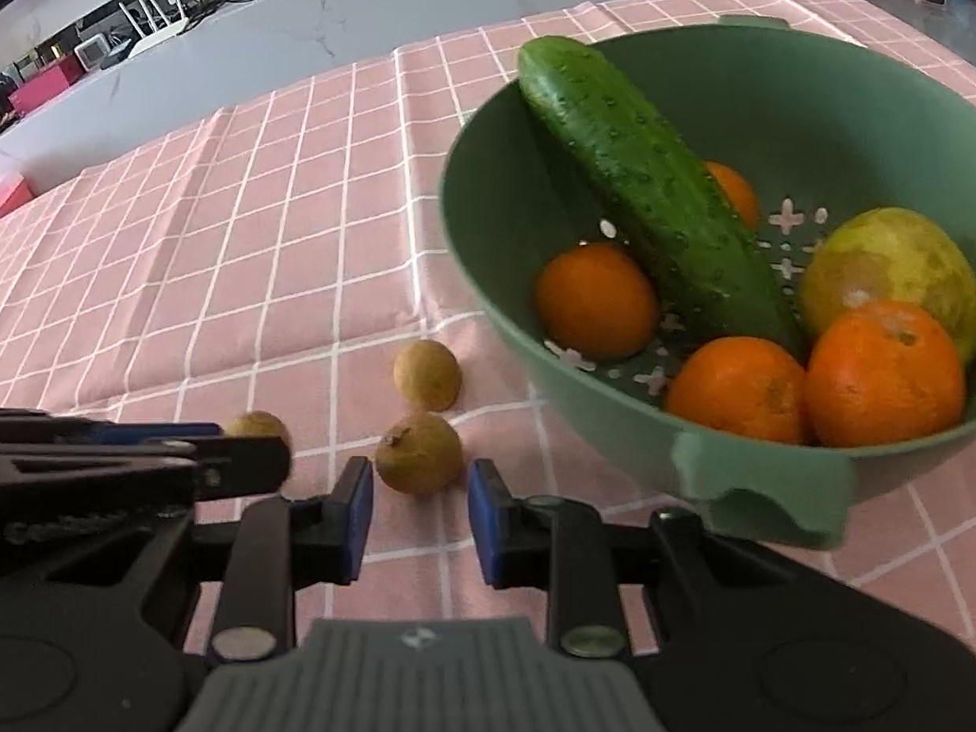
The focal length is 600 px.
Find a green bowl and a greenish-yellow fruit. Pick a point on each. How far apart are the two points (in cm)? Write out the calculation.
Green bowl: pixel (832, 131), depth ≈ 19.1 cm
Greenish-yellow fruit: pixel (419, 456), depth ≈ 18.0 cm
Offset in the image plane ≈ 20.8 cm
Depth offset = 19.1 - 18.0 = 1.1 cm
Distance = √(offset in the image plane² + depth offset²) = √(20.8² + 1.1²) = 20.8 cm
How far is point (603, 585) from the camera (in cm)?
7.2
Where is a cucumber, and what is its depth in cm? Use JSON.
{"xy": [683, 231], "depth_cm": 16.4}
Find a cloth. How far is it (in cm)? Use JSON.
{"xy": [260, 256], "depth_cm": 32.0}
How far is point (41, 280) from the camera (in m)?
0.403
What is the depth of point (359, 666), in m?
0.050
